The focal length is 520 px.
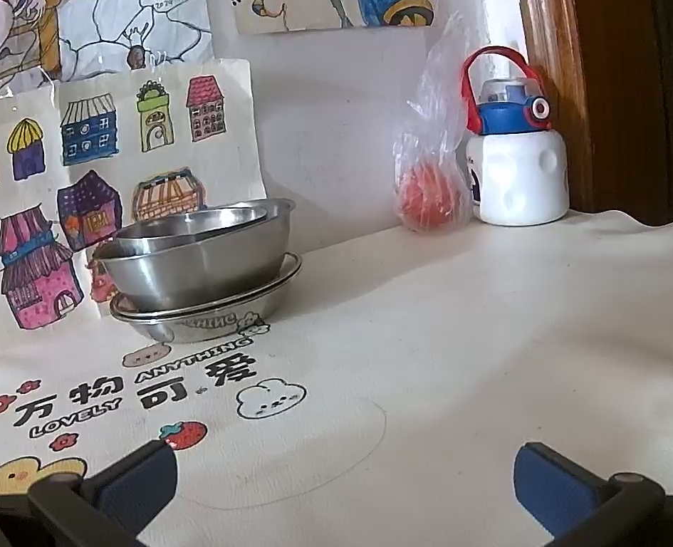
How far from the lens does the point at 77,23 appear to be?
423mm

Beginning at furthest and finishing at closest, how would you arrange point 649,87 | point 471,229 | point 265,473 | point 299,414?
point 649,87 → point 471,229 → point 299,414 → point 265,473

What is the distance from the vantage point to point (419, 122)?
0.532m

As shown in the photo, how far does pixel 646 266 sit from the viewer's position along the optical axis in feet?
1.261

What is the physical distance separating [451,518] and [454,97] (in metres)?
0.450

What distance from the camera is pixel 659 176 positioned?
0.665 m

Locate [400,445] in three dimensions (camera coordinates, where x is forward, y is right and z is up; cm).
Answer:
(23.6, 3.0, -8.0)

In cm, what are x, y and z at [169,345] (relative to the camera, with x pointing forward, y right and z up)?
(39.7, -13.2, -5.5)

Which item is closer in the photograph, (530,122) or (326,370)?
(326,370)

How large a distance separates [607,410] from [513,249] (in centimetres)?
27.1

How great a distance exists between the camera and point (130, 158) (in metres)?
0.478

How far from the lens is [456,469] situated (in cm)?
21.2

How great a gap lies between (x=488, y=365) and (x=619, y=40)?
0.535m

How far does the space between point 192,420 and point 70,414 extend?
0.098 meters

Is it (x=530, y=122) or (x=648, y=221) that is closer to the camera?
(x=530, y=122)

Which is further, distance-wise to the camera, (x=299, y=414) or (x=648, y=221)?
(x=648, y=221)

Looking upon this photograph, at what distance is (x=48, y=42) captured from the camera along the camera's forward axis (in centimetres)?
41.4

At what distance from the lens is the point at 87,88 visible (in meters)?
0.442

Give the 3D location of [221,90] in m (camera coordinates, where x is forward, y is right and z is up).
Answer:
(0.504, -0.117, 0.187)

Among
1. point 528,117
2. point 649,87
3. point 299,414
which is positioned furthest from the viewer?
point 649,87

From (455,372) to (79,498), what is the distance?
24.7 cm

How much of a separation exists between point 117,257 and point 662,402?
0.366 metres

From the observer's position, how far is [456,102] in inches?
20.75
